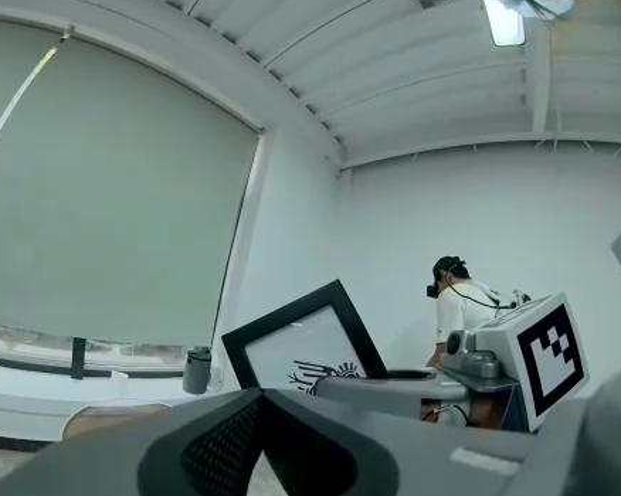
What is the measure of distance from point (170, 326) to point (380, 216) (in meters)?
2.191

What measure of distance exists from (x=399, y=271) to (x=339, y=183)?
128.4 cm

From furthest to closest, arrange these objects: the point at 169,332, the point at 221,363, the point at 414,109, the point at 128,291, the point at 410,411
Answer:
the point at 414,109 → the point at 221,363 → the point at 169,332 → the point at 128,291 → the point at 410,411

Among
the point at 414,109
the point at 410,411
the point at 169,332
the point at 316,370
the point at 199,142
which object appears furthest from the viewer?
the point at 414,109

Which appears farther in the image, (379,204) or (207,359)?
(379,204)

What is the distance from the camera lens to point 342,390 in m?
0.122

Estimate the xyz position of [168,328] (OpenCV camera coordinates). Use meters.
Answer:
(-0.957, 0.530, 1.171)

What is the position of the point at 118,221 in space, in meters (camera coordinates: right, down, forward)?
(-1.134, -0.208, 0.982)

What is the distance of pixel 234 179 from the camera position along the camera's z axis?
1725 mm

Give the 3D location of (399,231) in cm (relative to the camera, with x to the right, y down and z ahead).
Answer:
(87.4, -17.2, 214.1)

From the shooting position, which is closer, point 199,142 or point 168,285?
point 168,285

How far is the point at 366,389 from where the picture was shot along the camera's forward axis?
11.4 cm

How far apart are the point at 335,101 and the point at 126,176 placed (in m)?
1.956

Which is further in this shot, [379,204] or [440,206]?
[379,204]

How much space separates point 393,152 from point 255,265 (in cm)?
188.8

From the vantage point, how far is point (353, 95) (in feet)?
6.316

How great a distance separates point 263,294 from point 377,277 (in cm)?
114.2

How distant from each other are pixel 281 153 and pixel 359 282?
1433mm

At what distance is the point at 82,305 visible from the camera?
0.758m

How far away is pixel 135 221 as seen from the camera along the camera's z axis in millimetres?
1067

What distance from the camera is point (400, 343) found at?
70.00 inches

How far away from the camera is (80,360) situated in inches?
27.48

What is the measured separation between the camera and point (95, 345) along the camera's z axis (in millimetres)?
914
